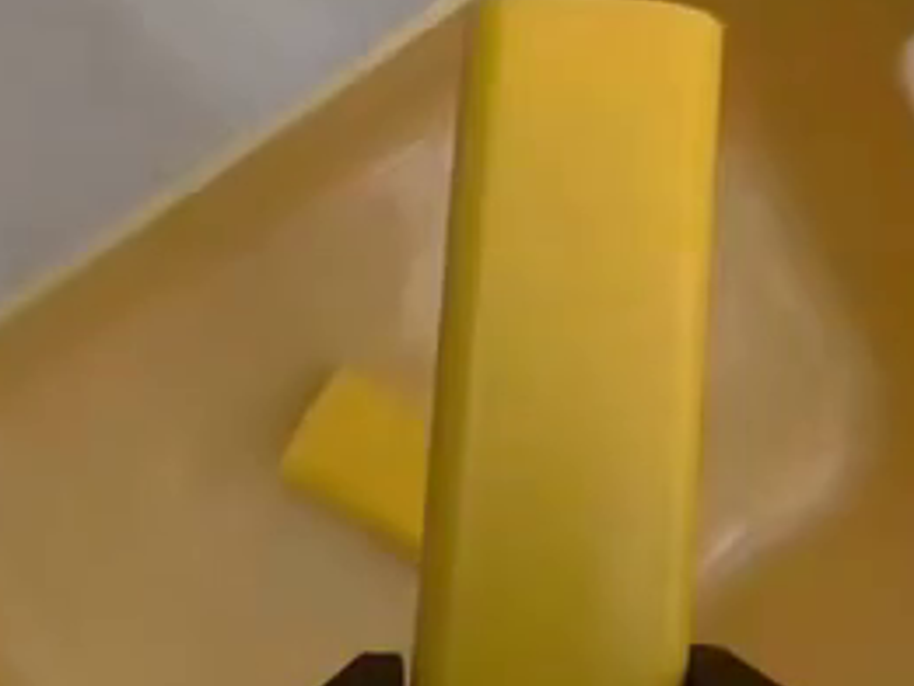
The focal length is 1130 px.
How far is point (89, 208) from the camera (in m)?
0.210
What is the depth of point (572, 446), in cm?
9.0
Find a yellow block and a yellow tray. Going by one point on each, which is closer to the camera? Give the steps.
Yellow block: pixel (569, 397), depth ≈ 9.0 cm
Yellow tray: pixel (15, 593), depth ≈ 21.7 cm
Depths: 9.0 < 21.7
Closer: yellow block
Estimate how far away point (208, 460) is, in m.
0.218
